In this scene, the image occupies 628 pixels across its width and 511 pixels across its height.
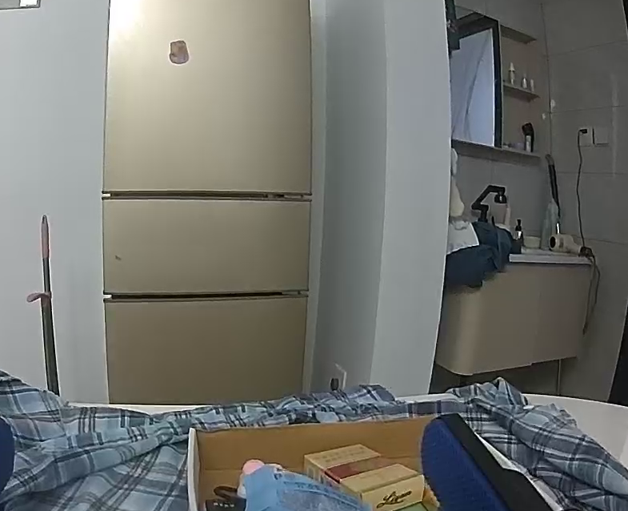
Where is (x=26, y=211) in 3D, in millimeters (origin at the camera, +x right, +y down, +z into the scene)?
(-950, -155, 1438)

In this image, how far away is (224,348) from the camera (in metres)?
1.226

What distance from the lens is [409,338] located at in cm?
152.3

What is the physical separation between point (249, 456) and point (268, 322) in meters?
0.878

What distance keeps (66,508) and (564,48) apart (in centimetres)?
259.0

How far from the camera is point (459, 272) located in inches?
61.27

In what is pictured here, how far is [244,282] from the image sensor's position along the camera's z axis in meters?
1.228

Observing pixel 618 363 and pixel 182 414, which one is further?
pixel 618 363

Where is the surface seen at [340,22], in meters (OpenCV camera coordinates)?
(0.125, -0.843, 1.652)

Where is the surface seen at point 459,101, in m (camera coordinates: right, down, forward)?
(0.690, -0.699, 2.125)

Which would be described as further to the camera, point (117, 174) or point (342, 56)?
point (342, 56)

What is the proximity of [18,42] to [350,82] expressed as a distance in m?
1.155

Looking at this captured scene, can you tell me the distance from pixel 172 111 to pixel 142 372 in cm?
65.4

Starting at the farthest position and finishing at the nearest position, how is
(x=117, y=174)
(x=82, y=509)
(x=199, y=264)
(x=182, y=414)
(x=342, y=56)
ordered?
(x=342, y=56)
(x=199, y=264)
(x=117, y=174)
(x=182, y=414)
(x=82, y=509)

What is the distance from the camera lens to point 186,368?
1.198 metres

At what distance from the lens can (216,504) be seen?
29.8cm

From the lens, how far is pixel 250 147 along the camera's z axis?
119.1cm

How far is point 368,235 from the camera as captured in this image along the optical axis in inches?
60.52

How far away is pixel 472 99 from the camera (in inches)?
83.54

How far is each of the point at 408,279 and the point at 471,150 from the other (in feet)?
2.810

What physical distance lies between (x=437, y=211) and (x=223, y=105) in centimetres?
72.9

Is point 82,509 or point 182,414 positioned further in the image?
point 182,414

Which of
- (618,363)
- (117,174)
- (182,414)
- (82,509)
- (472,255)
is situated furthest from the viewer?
(618,363)
